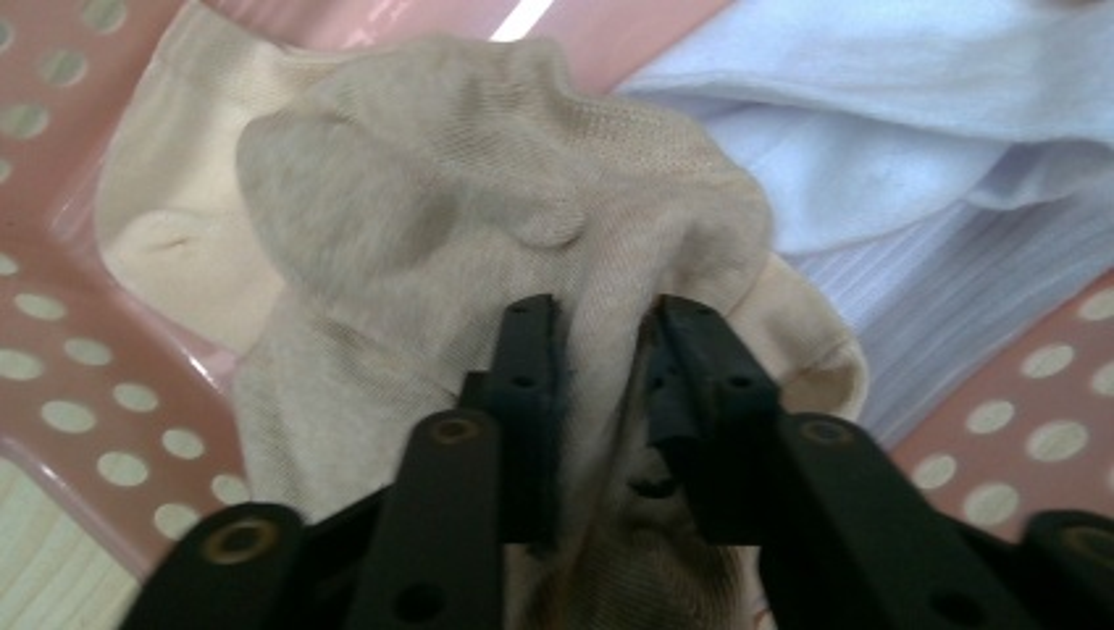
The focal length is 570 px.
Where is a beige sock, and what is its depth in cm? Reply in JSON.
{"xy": [222, 77], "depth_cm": 13.6}
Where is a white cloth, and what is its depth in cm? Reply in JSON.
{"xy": [894, 108], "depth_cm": 10.0}
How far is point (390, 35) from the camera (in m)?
0.139
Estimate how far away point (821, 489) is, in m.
0.060
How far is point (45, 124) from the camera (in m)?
0.129
